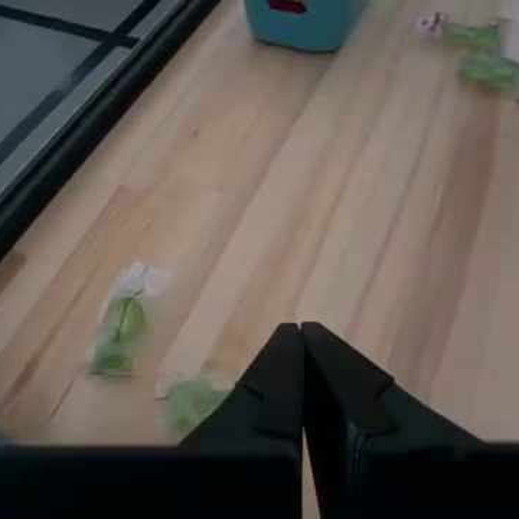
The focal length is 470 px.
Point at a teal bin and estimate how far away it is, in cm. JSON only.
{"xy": [312, 23], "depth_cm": 37.3}
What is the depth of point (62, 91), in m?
1.68
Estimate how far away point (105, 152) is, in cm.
35.0
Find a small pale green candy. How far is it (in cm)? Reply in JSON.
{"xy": [193, 398], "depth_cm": 24.5}
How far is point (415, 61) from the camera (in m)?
0.39
